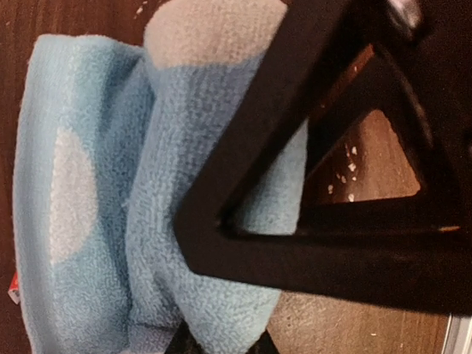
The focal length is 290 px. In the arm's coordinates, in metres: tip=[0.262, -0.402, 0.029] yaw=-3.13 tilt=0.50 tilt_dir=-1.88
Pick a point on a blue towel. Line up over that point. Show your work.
Blue towel: at (122, 121)
Where the gripper would land: (221, 327)
Offset right in the picture ≈ -0.035 m
Offset up in the picture ≈ 0.072 m
Picture right, in the arm's axes = (cos(yaw), sin(yaw)) = (cos(-3.13), sin(-3.13)) = (-1.000, -0.012)
Picture up, in the arm's axes = (-sin(yaw), cos(yaw)) = (0.012, -1.000)
Move = offset right × picture right + offset up × picture up = -0.035 × (-1.000, -0.012) + 0.072 × (0.012, -1.000) = (0.036, -0.072) m
Goal = tip + move = (0.262, -0.402) + (0.036, -0.072) = (0.298, -0.474) m
Length of the move = √(0.036² + (-0.072)²) = 0.080 m
Lined up already (within 0.02 m)? 0.080 ≥ 0.02, so no
